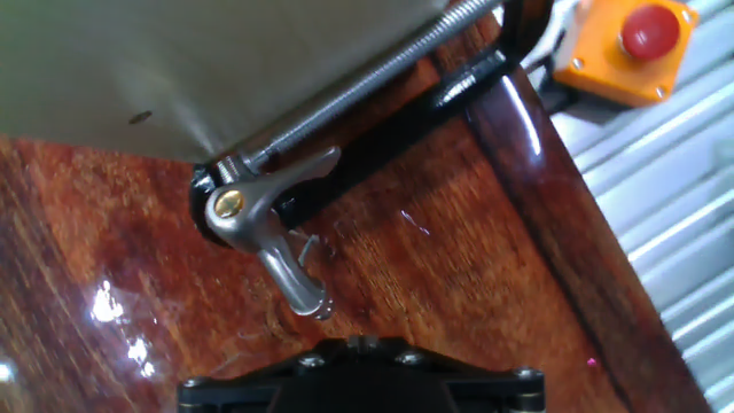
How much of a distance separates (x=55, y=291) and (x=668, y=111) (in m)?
0.530

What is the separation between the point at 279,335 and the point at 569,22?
353mm

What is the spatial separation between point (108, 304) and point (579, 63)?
0.415 meters

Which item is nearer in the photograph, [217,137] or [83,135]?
[83,135]

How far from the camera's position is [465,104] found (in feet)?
1.334

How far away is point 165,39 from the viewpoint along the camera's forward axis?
13.9 centimetres

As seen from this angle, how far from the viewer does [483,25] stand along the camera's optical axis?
1.411 feet

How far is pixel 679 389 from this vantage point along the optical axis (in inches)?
17.38

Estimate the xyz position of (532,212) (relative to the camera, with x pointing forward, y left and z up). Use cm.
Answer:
(43.5, -13.6, -0.9)

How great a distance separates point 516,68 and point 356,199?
167mm

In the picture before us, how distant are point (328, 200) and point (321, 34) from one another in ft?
0.713

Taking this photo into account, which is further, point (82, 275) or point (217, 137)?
point (82, 275)

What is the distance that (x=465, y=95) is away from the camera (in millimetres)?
394

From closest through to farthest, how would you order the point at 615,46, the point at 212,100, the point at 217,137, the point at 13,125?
1. the point at 13,125
2. the point at 212,100
3. the point at 217,137
4. the point at 615,46

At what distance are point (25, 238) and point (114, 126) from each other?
32.9cm

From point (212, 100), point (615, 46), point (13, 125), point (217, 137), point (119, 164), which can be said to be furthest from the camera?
point (119, 164)

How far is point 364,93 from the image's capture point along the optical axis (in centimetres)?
30.9

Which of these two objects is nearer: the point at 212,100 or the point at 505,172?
the point at 212,100

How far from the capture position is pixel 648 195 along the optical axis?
1.438 ft

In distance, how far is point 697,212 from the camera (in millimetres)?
440

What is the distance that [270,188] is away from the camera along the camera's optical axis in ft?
0.811

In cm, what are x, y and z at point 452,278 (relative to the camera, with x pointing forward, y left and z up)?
(43.5, -6.9, -6.4)

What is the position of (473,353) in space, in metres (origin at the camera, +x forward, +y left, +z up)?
(0.437, -0.086, -0.128)
